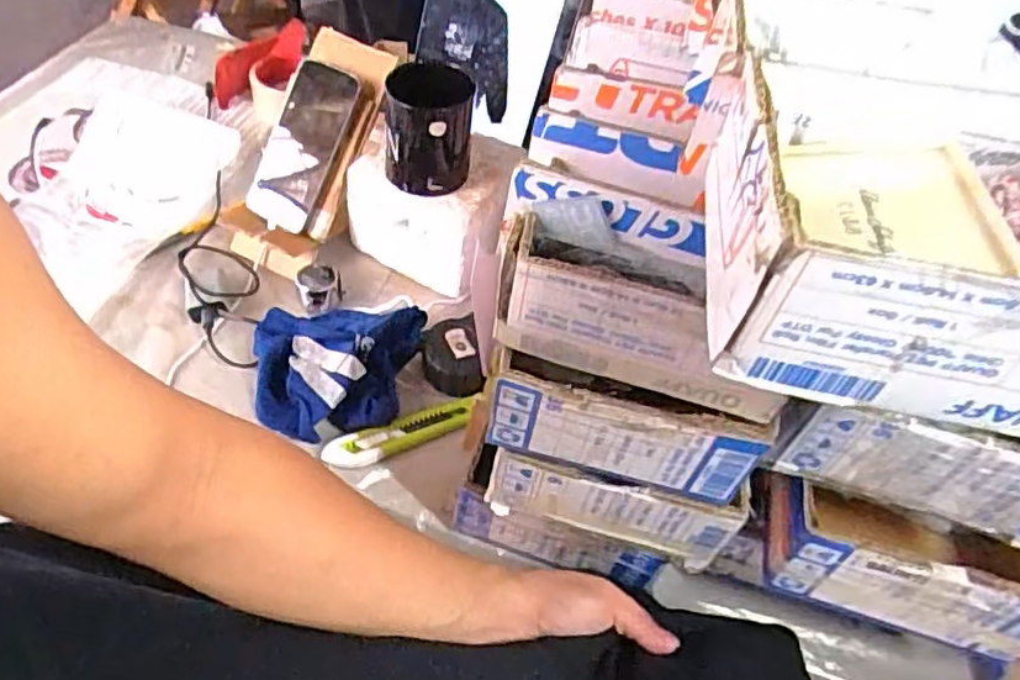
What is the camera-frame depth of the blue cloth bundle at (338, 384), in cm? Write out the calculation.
Edges: (252, 348), (420, 348)
Physical span parallel to the image plane ≈ 15.2 cm
Span in pixels = 420 - 252 = 168 px
Focal length ≈ 730 px
Depth = focal length × physical span / span in pixels = 730 × 15.2 / 168 = 66.0 cm
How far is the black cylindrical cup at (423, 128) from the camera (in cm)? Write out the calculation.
Edges: (429, 61), (429, 197)
Physical span parallel to the image plane ≈ 12.6 cm
Span in pixels = 197 - 61 = 136 px
Depth = focal length × physical span / span in pixels = 730 × 12.6 / 136 = 67.6 cm
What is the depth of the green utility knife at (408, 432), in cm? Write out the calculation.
Edges: (321, 459), (474, 409)
Physical span parallel to the image plane ≈ 14.0 cm
Span in pixels = √((474 - 321)² + (459 - 409)²) = 161 px
Depth = focal length × physical span / span in pixels = 730 × 14.0 / 161 = 63.5 cm
